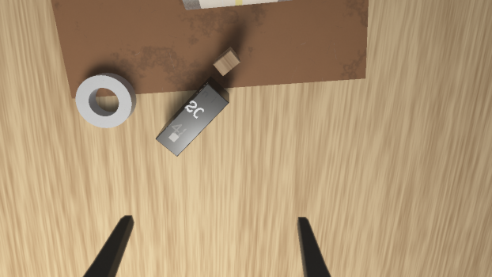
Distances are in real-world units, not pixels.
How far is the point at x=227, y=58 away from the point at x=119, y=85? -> Approx. 126 mm.
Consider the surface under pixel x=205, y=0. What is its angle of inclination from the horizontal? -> Approx. 57 deg.
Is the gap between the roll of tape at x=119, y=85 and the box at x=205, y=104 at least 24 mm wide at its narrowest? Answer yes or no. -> Yes.
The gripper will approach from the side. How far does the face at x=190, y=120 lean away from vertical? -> Approx. 90 deg.
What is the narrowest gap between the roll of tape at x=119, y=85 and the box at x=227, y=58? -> Approx. 100 mm.
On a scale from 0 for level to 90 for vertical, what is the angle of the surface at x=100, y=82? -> Approx. 0 deg.
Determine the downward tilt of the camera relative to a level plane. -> Approx. 70 deg.
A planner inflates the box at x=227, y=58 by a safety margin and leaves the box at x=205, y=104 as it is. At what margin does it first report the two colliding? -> Approx. 16 mm.
